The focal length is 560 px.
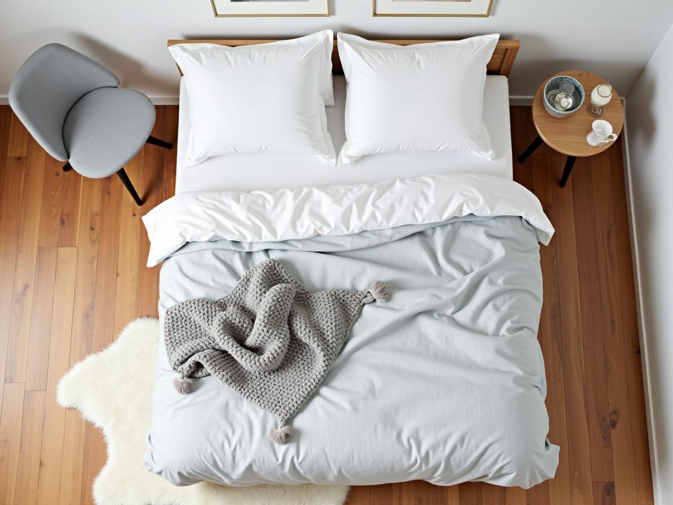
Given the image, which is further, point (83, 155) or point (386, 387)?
point (83, 155)

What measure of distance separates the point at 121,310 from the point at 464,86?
174cm

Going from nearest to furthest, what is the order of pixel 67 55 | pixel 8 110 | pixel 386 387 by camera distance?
1. pixel 386 387
2. pixel 67 55
3. pixel 8 110

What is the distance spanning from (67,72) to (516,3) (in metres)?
1.76

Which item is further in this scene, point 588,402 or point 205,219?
point 588,402

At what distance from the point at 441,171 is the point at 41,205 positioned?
1.86m

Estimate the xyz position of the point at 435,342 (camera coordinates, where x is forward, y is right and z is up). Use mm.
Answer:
(1907, 335, -305)

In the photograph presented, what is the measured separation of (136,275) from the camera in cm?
256

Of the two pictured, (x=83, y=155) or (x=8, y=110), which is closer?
(x=83, y=155)

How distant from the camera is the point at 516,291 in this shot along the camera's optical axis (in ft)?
6.48

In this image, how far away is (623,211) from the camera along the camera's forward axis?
102 inches

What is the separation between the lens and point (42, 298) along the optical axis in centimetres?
254

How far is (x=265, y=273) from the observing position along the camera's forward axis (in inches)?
76.5

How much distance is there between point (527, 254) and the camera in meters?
2.04

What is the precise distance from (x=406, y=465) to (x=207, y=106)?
4.76ft

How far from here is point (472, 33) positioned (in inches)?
88.9

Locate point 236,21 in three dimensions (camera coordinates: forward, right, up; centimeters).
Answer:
(219, -39, 90)

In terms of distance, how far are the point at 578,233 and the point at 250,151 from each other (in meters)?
1.52

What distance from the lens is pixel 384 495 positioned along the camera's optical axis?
2291mm

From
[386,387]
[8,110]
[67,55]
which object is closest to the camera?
[386,387]

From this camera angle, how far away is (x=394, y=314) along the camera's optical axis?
75.0 inches

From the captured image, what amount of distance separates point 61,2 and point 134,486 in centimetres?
193

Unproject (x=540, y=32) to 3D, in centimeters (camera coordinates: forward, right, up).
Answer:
(225, 82, 88)
